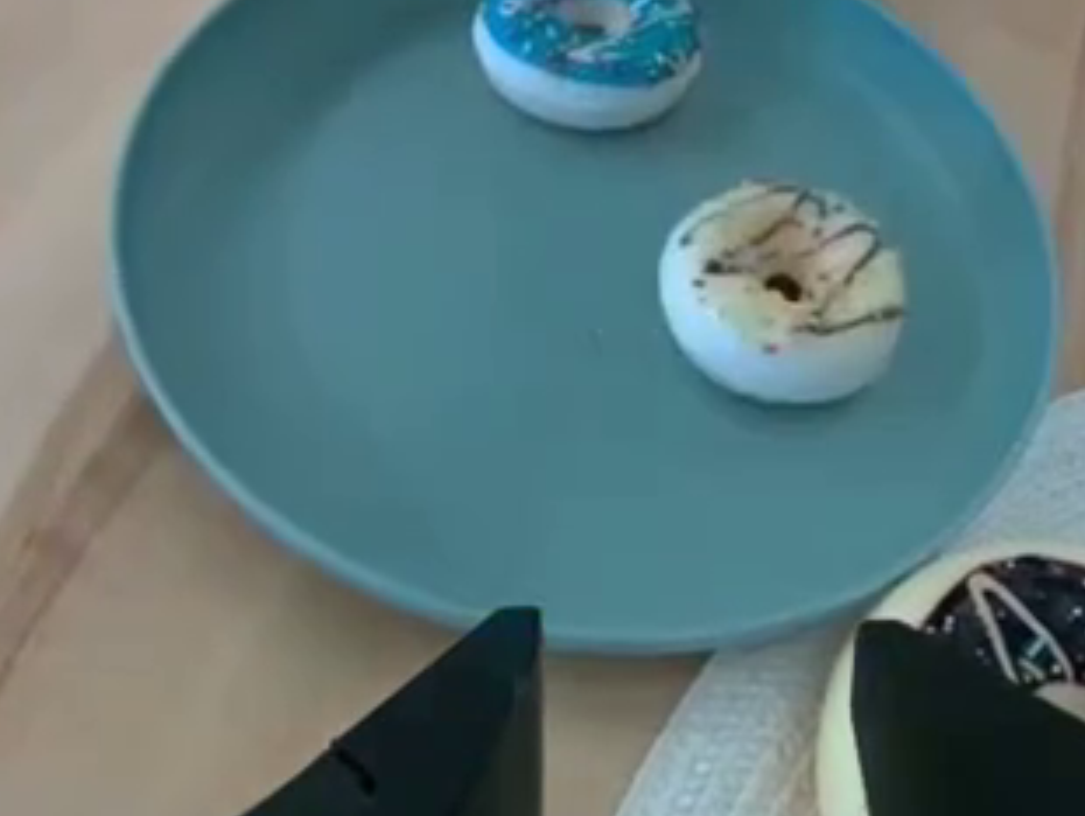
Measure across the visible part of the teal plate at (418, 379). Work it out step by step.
True span: about 19.1 cm
Edge pixels: (122, 186), (1048, 372)
Apparent span = sqrt((1048 - 122)^2 + (372 - 186)^2) = 944 px
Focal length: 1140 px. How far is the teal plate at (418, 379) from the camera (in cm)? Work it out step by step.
Depth = focal length * true span / apparent span = 1140 * 19.1 / 944 = 23.1 cm
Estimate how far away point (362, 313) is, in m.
0.236
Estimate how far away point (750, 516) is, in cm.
22.2
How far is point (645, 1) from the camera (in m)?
0.262
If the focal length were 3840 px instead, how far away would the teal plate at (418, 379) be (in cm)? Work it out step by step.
Depth = focal length * true span / apparent span = 3840 * 19.1 / 944 = 77.7 cm
